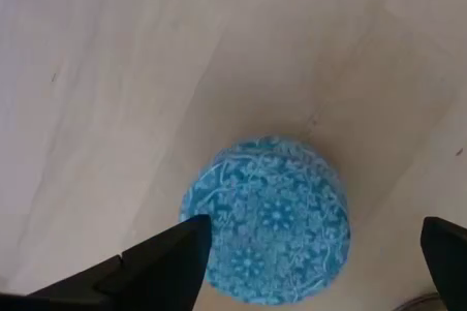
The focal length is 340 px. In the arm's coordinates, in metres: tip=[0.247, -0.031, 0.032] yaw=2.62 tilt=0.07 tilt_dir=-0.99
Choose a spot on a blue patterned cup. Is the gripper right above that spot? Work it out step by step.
Blue patterned cup: at (265, 220)
Spot straight below the gripper: (314, 219)
Offset right in the picture ~ -0.018 m
Offset up in the picture ~ -0.001 m
Picture right, in the arm's axes = (cos(yaw), sin(yaw)) = (cos(2.62), sin(2.62)) = (-0.867, 0.498)
Picture up, in the arm's axes = (-sin(yaw), cos(yaw)) = (-0.498, -0.867)
Move = offset right * picture right + offset up * picture up = -0.018 * (-0.867, 0.498) + (-0.001) * (-0.498, -0.867) = (0.016, -0.008) m
Target = tip + move = (0.247, -0.031) + (0.016, -0.008) = (0.263, -0.039) m
Distance to move = sqrt(0.016**2 + (-0.008)**2) = 0.018 m
Lined up (within 0.02 m)? 0.018 < 0.02, so yes
